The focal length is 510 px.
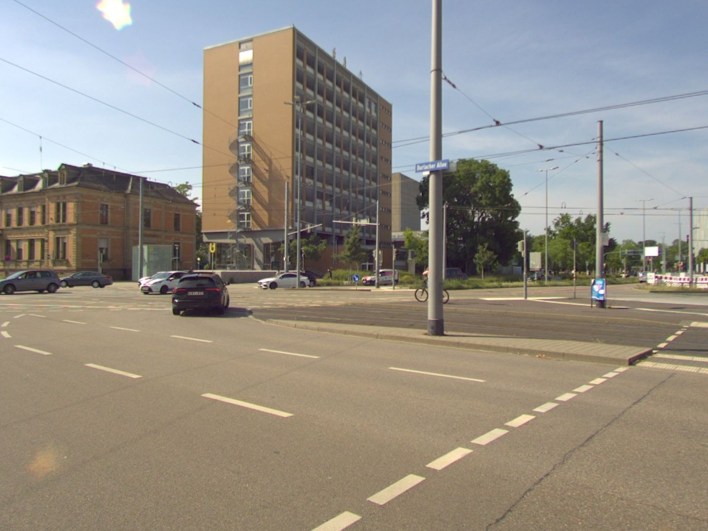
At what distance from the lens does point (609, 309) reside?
22.1 m

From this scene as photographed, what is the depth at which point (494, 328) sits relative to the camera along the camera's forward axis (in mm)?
15452

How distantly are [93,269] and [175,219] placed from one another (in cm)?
1882

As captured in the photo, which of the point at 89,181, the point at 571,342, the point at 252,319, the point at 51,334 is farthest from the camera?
the point at 89,181

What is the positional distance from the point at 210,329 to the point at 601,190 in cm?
1727

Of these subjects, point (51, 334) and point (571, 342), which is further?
point (51, 334)

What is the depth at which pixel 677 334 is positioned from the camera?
14.2 metres

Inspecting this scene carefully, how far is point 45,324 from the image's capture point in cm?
1491

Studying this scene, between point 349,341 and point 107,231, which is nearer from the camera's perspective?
point 349,341

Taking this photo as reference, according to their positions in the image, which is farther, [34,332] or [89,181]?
[89,181]

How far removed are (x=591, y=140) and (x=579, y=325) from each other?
31.4ft

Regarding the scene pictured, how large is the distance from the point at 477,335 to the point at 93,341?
8588 mm

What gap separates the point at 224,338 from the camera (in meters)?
11.8

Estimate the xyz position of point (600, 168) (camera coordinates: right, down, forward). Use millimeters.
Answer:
(10310, -3962, 22270)

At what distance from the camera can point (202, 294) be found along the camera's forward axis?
16581 mm

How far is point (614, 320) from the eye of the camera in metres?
17.1

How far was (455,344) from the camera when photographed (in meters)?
10.6

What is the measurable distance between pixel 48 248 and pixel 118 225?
8419 mm

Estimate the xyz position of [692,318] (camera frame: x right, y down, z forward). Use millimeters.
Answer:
(11072, 1676, 17696)

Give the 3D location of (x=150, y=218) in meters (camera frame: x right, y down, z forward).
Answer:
(-27.33, -6.03, 67.18)

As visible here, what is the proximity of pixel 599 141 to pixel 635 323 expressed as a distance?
355 inches

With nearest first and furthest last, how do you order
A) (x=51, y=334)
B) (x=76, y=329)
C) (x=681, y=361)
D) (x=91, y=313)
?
(x=681, y=361)
(x=51, y=334)
(x=76, y=329)
(x=91, y=313)

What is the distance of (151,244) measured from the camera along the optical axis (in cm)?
6704
